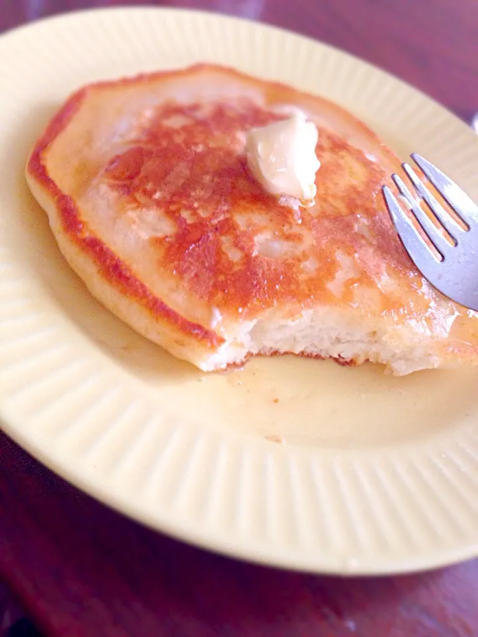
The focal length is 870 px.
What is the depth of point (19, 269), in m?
0.261
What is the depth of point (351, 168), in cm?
30.3
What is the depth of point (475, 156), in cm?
34.0
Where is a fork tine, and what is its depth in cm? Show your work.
Position in the image: (423, 219)
Edge pixels: (392, 174), (447, 253)
Apparent size = sqrt((447 - 392)^2 + (253 - 174)^2) = 96 px
True size ≈ 3.0 cm
Distance from the camera = focal length * true size / apparent size = 870 * 3.0 / 96 = 27.2 cm
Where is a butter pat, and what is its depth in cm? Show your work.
Position in the image: (285, 157)
Edge pixels: (277, 121), (303, 204)
Apparent size = sqrt((303 - 277)^2 + (204 - 121)^2) = 87 px
True size ≈ 2.8 cm
Distance from the camera = focal length * true size / apparent size = 870 * 2.8 / 87 = 28.0 cm
